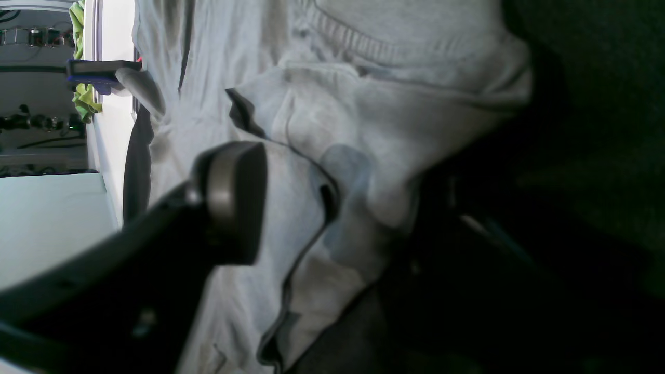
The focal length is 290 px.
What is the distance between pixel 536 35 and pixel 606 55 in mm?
18

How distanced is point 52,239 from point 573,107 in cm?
96.2

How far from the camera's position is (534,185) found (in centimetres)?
7.4

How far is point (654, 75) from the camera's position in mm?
63

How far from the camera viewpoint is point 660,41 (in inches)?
2.45

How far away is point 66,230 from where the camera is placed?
693 millimetres

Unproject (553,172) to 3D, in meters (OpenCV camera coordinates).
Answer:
(0.055, -0.004, 0.071)

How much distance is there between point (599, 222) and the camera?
6.5 cm

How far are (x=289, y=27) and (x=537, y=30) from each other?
0.118 metres

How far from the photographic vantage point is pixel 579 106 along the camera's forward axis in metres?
0.065

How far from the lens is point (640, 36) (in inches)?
2.53

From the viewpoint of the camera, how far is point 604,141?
0.063 metres

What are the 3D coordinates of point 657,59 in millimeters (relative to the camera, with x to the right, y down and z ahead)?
(74, -29, 63)

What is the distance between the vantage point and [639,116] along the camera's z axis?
0.060m

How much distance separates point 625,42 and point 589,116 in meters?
0.021

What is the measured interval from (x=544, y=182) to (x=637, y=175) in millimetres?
17

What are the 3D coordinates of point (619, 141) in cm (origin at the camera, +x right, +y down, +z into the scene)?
(6.3, -1.0, 6.2)
